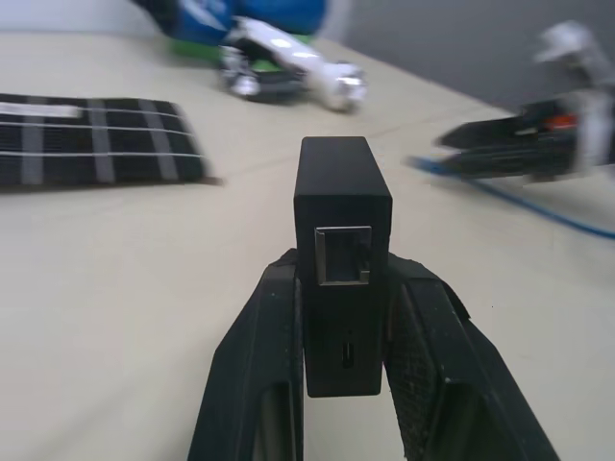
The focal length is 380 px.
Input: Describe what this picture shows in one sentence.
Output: A black gripper holds a black rectangular object with a small metal-framed opening above a pale tabletop, with a dark gridded item, a blue cable and other robotic-looking equipment blurred in the background.
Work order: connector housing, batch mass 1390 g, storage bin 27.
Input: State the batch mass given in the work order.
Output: 1390 g
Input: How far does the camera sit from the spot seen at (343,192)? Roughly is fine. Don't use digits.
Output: Seven centimetres.
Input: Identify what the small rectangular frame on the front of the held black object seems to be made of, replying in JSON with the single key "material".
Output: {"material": "metal"}
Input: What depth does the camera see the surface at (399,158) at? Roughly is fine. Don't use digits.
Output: Thirty-seven centimetres.
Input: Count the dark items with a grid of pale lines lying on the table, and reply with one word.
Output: One
